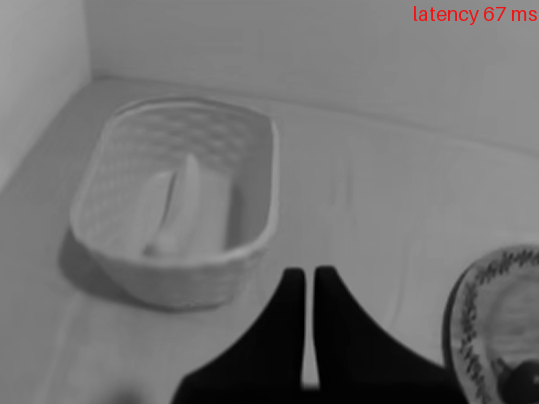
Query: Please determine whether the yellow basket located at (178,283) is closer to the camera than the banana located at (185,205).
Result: Yes
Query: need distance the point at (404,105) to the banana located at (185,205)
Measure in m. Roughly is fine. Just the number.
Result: 0.39
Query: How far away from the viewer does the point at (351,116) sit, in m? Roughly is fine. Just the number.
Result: 0.69
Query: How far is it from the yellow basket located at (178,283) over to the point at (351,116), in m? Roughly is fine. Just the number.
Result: 0.45
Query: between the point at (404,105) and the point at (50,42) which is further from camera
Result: point at (404,105)
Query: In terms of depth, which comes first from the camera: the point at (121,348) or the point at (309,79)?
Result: point at (121,348)
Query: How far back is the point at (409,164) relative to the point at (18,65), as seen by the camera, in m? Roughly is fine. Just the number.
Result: 0.12
